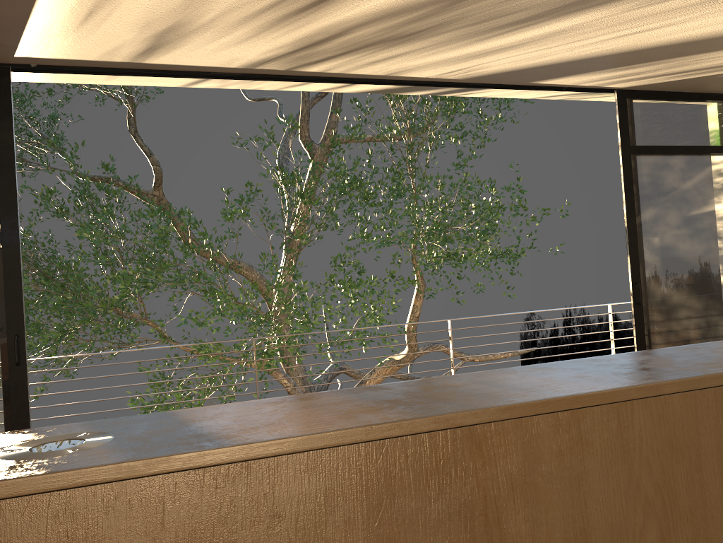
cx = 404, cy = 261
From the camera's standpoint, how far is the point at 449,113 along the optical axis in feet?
28.8

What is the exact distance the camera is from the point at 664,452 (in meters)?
0.99

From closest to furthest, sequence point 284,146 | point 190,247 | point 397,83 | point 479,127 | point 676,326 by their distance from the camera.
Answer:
point 397,83, point 676,326, point 190,247, point 479,127, point 284,146

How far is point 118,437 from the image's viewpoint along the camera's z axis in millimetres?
873

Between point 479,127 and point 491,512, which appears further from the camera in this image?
point 479,127

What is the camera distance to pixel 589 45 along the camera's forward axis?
3.22 meters

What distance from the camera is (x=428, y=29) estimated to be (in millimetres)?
2831

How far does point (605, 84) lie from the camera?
14.9 feet

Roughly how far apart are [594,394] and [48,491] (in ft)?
2.43

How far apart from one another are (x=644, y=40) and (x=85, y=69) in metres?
3.07

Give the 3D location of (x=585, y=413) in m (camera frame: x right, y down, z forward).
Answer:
(0.27, 0.23, 0.95)

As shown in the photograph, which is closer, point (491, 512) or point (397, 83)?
point (491, 512)

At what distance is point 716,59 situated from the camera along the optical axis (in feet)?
12.0

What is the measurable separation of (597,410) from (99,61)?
345cm

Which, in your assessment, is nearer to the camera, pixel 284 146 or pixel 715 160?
pixel 715 160

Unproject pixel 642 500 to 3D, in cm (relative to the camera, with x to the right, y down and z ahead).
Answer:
(37, 37, 97)

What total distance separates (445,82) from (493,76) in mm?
354

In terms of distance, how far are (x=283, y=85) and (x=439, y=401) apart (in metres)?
3.89

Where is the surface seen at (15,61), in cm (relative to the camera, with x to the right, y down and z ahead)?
(-213, -109, 341)

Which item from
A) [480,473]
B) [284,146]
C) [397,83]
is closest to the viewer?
[480,473]

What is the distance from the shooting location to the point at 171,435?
859mm

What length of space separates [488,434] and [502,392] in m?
0.12

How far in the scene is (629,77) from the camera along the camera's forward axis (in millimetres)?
4235
